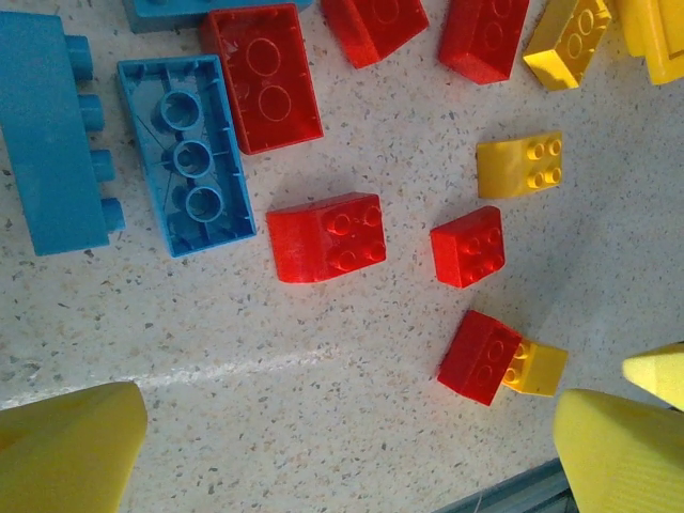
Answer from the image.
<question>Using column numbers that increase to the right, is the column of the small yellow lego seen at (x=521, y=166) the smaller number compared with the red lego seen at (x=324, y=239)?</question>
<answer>no</answer>
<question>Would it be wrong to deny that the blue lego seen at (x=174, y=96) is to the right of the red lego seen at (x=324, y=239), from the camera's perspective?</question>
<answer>no</answer>
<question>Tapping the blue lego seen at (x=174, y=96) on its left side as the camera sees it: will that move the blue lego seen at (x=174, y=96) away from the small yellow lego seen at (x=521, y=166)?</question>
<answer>no</answer>
